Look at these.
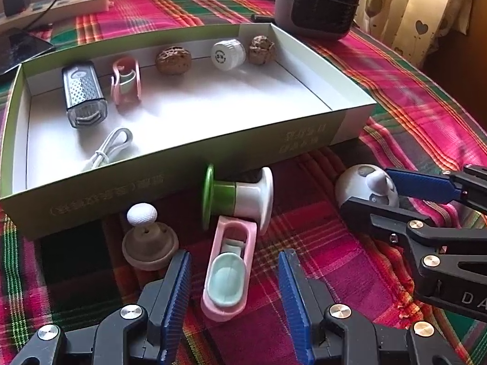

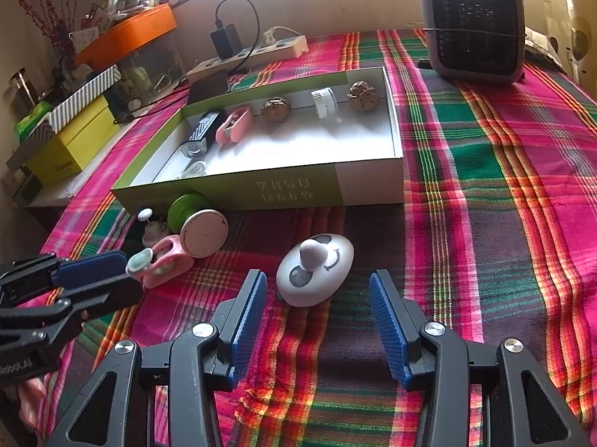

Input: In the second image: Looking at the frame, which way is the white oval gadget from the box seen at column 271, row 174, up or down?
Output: down
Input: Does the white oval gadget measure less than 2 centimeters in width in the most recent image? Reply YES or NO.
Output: NO.
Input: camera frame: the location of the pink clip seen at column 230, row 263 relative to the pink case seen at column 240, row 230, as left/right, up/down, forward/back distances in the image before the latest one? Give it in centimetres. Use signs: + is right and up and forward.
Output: -0.4, -1.1, -1.5
